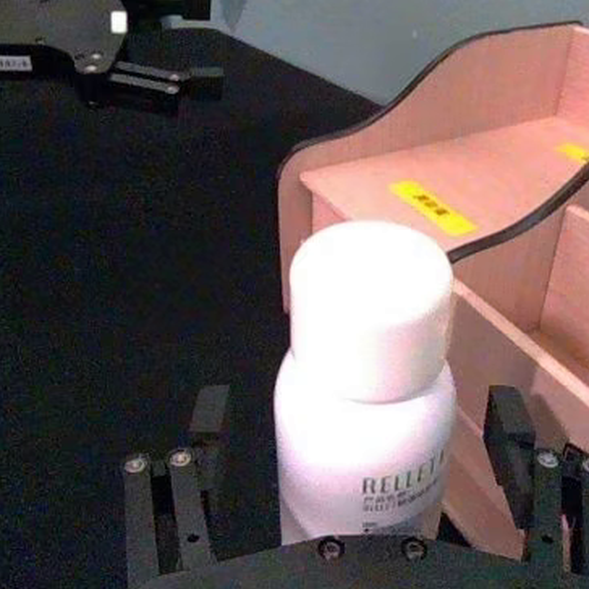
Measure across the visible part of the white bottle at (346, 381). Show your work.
True size ≈ 4.0 cm
Endpoints: (276, 383), (451, 379)
Size in the image = √((451 − 276)² + (383 − 379)²) = 175 px
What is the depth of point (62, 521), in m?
0.238
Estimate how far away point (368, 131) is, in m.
0.319
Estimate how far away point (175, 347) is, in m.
0.322
